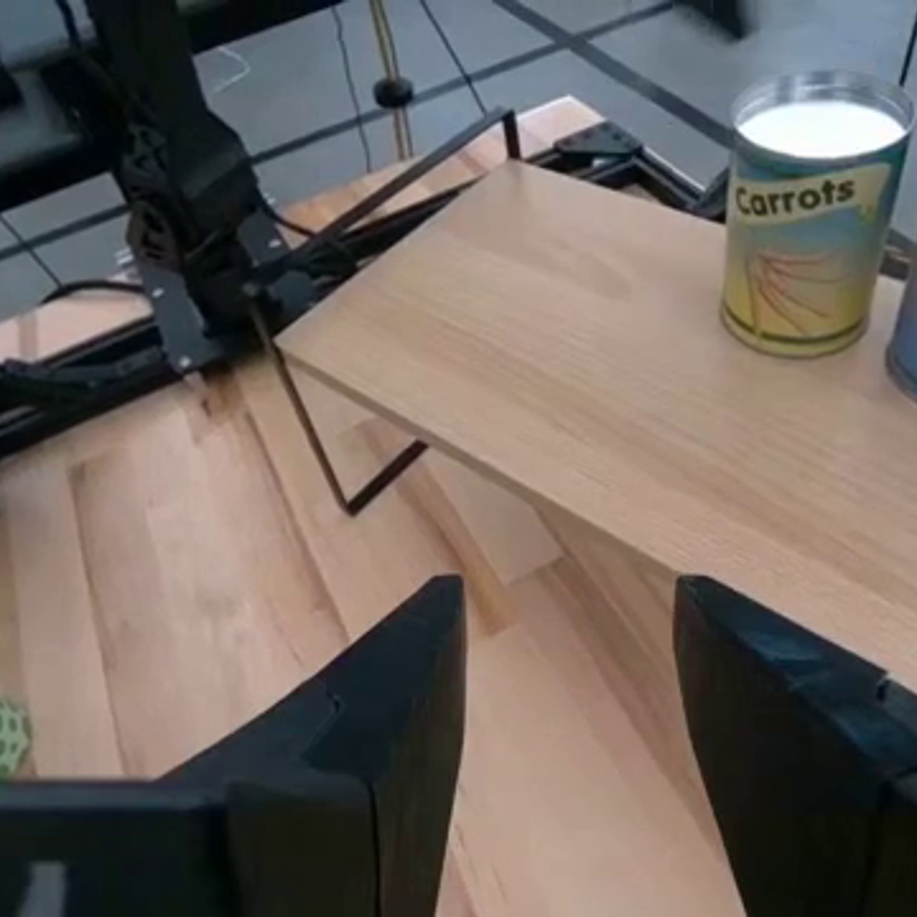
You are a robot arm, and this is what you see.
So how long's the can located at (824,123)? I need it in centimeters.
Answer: It comes to about 11.4 cm.
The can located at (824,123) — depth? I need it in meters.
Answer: Depth: 0.318 m.
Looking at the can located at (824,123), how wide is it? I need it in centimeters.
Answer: I'd say 6.4 cm.
